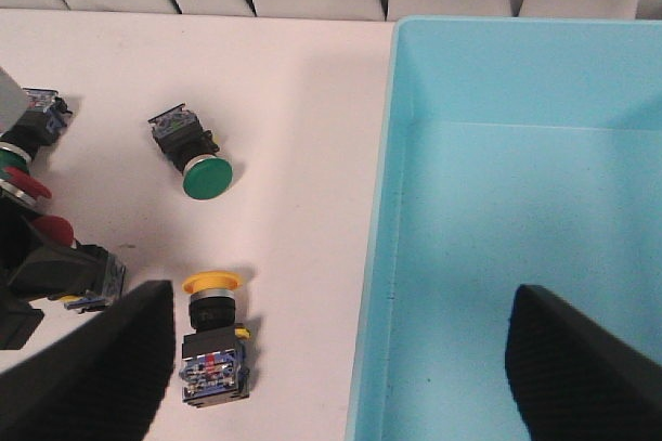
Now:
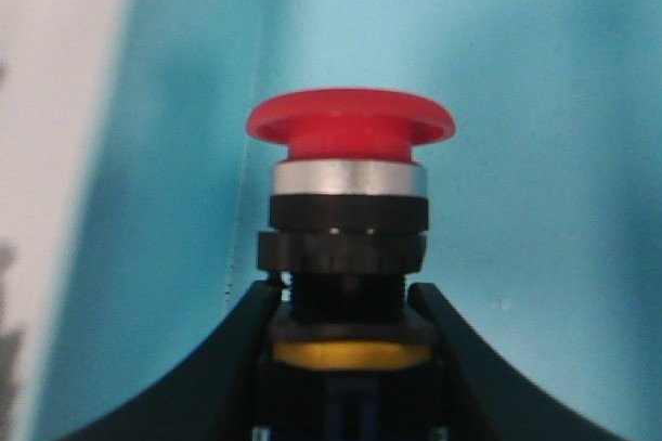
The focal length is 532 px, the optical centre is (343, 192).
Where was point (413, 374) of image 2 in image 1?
on the gripper
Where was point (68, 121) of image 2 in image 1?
[281, 197]
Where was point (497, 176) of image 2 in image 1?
[557, 239]
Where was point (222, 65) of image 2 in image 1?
[396, 162]
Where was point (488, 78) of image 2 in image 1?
[546, 183]
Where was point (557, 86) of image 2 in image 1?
[589, 190]
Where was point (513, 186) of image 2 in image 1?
[567, 245]
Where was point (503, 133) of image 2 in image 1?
[558, 215]
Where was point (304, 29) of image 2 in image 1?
[430, 151]
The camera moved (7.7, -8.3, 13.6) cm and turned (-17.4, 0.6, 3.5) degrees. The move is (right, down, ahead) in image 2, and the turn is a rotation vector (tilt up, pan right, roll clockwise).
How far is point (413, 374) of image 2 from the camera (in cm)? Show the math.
Match in image 1: it moves with the camera, so can't triangulate
Estimated depth ≈ 7.9 cm
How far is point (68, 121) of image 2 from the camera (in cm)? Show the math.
Match in image 1: (281, 197)
Lens distortion: small
Corrected for the turn = (281, 197) rotated by (17.4, -0.6, -3.5) degrees = (268, 35)
Shift in x = 268 - 68 = 200 px
Pixels from centre = 268 - 343 = -75 px
Depth = (focal length * move right - pixels from centre * move ahead) / shift = (532 * 7.7 - (-75) * 13.6) / 200 = (4096.4 - (-1020)) / 200 = 5116.4 / 200 = 25.6 cm
